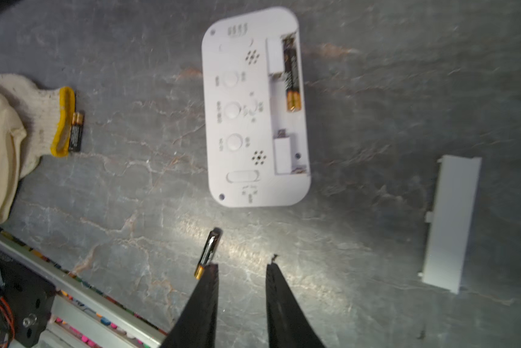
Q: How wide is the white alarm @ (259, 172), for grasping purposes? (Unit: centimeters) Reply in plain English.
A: The width across the white alarm @ (259, 172) works out to 7.5 cm.
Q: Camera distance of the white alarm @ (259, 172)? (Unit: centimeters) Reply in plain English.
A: The depth of the white alarm @ (259, 172) is 14.9 cm.
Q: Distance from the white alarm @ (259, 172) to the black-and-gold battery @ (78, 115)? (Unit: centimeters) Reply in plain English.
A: The straight-line distance between the black-and-gold battery @ (78, 115) and the white alarm @ (259, 172) is 23.0 cm.
